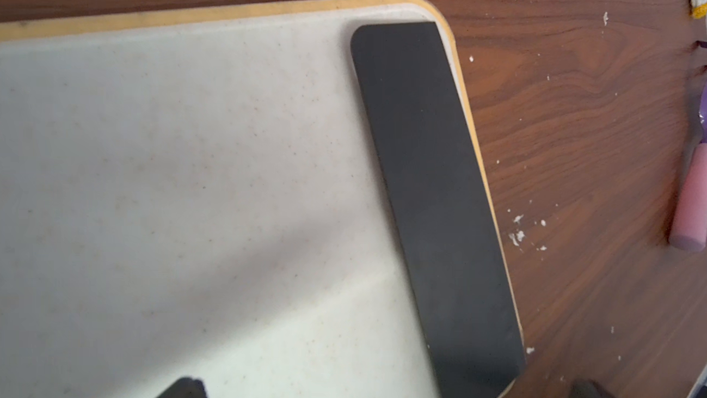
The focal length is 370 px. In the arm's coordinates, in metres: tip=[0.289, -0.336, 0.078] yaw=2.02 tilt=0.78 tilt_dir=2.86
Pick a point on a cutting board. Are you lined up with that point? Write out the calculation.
Cutting board: pixel (128, 221)
Going straight down, the gripper lands at: (306, 319)
Offset right in the image ≈ -0.059 m
Offset up in the image ≈ 0.037 m
Image right, in the arm's axes = (cos(yaw), sin(yaw)) = (cos(2.02), sin(2.02)) = (-0.434, 0.901)
Image up, in the arm's axes = (-sin(yaw), cos(yaw)) = (-0.901, -0.434)
Move = offset right × image right + offset up × image up = -0.059 × (-0.434, 0.901) + 0.037 × (-0.901, -0.434) = (-0.008, -0.069) m
Target = tip + move = (0.289, -0.336) + (-0.008, -0.069) = (0.281, -0.405) m
Distance to move = √((-0.008)² + (-0.069)²) = 0.069 m
Lined up (within 0.02 m)? 0.069 ≥ 0.02, so no
